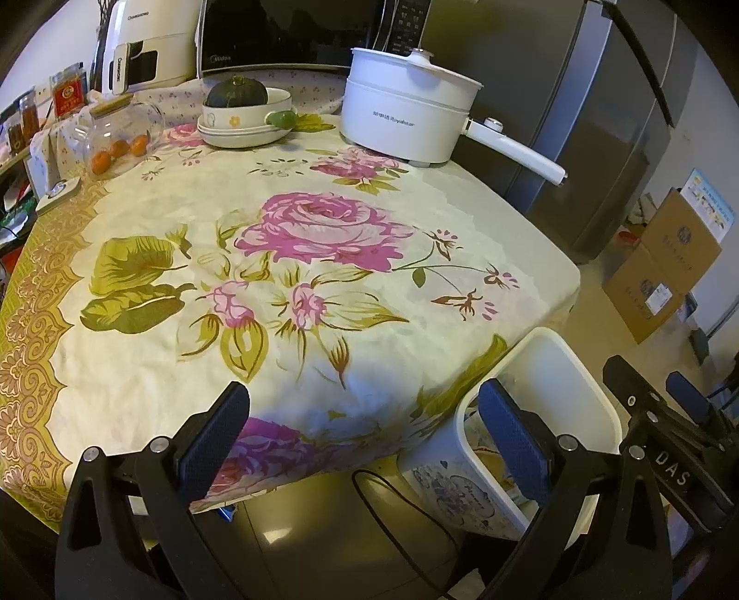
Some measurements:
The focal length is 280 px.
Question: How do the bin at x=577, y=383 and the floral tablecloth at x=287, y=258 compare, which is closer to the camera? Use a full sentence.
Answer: Comparing the bin at x=577, y=383 with the floral tablecloth at x=287, y=258, the nearer to the camera is the floral tablecloth.

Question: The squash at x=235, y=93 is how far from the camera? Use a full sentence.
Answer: The camera's distance to the squash at x=235, y=93 comes out to 0.304m.

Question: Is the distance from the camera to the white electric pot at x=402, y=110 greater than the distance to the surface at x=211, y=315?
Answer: yep

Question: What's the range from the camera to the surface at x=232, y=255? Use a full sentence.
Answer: The distance between the lens and the surface at x=232, y=255 is 0.230m.

